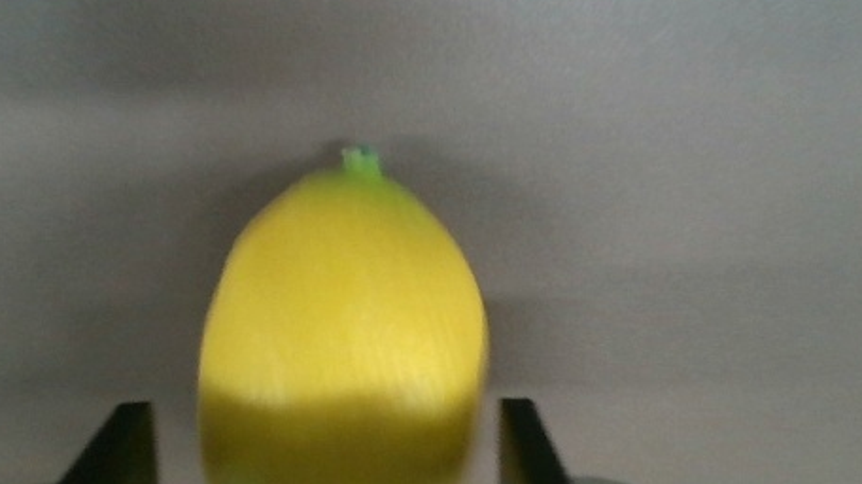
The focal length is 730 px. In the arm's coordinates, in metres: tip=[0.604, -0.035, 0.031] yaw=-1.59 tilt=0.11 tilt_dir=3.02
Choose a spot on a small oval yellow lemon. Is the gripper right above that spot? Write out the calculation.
Small oval yellow lemon: at (343, 369)
Where the gripper would land: (326, 422)
Offset right in the image ≈ 0.006 m
Offset up in the image ≈ 0.023 m
Image right, in the arm's axes = (cos(yaw), sin(yaw)) = (cos(-1.59), sin(-1.59)) = (-0.019, -1.000)
Image up, in the arm's axes = (-sin(yaw), cos(yaw)) = (1.000, -0.019)
Move = offset right · image right + offset up · image up = 0.006 · (-0.019, -1.000) + 0.023 · (1.000, -0.019) = (0.023, -0.006) m
Goal = tip + move = (0.604, -0.035) + (0.023, -0.006) = (0.627, -0.041) m
Distance to move = √(0.023² + (-0.006)²) = 0.024 m
Lined up (within 0.02 m)? 0.024 ≥ 0.02, so no
